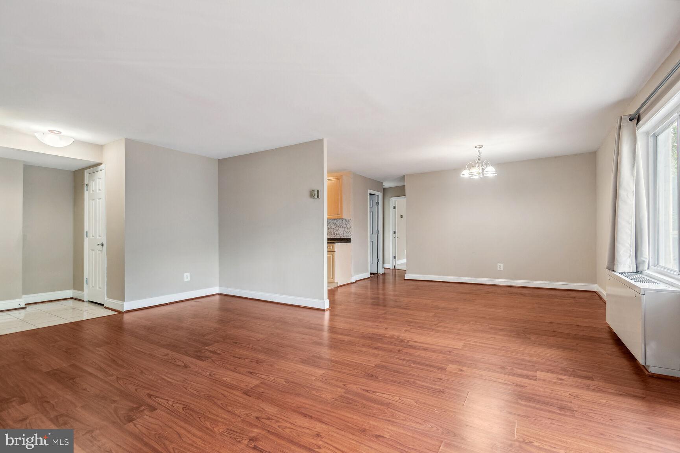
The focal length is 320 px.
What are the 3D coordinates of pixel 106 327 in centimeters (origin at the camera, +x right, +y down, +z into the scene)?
(-277, 120, 378)

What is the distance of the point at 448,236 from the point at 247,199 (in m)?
4.24

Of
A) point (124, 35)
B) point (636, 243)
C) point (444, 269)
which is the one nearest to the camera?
point (124, 35)

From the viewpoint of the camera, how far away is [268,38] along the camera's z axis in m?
2.19

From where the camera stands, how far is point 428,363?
2.68 metres

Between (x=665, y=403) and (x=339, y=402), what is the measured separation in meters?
2.09

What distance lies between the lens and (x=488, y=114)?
3635mm

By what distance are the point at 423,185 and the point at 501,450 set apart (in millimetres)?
6063

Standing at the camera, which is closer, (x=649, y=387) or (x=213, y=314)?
(x=649, y=387)

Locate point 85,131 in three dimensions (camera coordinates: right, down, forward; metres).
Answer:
(-3.36, -1.25, 4.20)

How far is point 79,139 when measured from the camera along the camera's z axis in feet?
15.0

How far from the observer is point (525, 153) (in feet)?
18.3

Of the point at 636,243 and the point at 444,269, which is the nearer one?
the point at 636,243

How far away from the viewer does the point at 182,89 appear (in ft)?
9.73

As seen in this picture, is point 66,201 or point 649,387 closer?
point 649,387

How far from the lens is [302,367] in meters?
2.63

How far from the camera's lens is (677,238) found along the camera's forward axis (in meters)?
2.56

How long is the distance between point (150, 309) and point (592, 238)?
736 cm

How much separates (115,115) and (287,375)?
339 cm

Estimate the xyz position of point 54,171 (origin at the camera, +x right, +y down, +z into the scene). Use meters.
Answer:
(-4.87, -0.94, 5.43)

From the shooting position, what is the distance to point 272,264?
5.14 metres

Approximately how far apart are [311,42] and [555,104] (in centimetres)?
272

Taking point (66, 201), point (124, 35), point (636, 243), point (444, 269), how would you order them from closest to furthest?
point (124, 35), point (636, 243), point (66, 201), point (444, 269)
